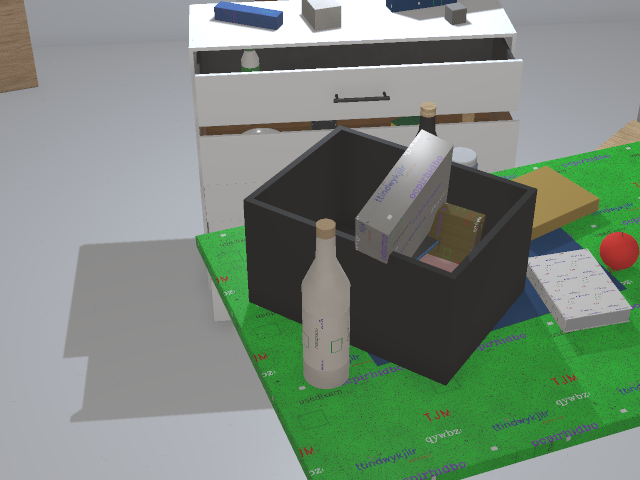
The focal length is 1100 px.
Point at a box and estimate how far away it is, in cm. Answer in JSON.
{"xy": [406, 200], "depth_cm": 169.0}
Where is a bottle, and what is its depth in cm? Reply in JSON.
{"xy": [326, 314], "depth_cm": 169.8}
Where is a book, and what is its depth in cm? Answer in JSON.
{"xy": [577, 290], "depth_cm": 194.6}
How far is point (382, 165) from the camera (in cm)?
202.1
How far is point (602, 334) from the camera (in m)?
1.90
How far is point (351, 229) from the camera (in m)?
2.15
